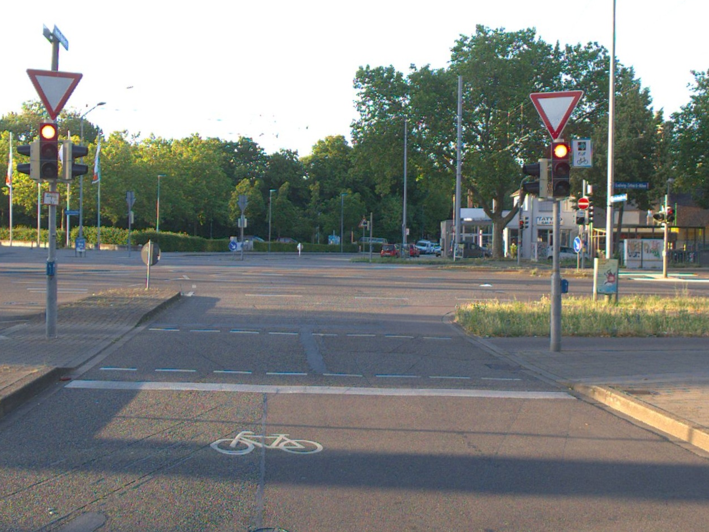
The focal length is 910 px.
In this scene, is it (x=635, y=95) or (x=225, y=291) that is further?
(x=635, y=95)

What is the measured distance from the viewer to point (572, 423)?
28.1 feet

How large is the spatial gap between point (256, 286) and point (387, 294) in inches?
172

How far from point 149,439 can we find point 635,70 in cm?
5905

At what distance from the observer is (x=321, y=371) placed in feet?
37.8

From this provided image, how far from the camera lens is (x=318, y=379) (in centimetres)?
1074

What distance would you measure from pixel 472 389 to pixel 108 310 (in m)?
9.56

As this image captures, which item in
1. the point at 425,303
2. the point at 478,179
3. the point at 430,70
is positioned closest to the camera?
the point at 425,303

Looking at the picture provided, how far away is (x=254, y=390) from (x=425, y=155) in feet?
183

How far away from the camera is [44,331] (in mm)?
14797

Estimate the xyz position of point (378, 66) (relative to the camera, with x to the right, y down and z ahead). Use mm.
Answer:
(1849, -14255, 68121)

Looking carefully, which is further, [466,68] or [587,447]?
[466,68]

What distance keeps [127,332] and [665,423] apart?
9245 millimetres

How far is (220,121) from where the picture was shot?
42.5 meters

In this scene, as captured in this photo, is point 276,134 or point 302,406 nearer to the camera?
point 302,406

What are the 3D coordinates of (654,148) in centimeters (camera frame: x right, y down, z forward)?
(1946, -729, 5968)

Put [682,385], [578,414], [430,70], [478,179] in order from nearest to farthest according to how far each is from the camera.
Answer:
[578,414], [682,385], [478,179], [430,70]

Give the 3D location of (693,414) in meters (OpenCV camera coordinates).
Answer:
(3.07, 1.28, 8.40)

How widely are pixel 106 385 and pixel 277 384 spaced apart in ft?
6.20

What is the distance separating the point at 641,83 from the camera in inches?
2394

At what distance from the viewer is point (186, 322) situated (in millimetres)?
17028

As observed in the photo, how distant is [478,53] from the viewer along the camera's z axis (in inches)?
2497

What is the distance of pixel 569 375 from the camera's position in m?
12.0
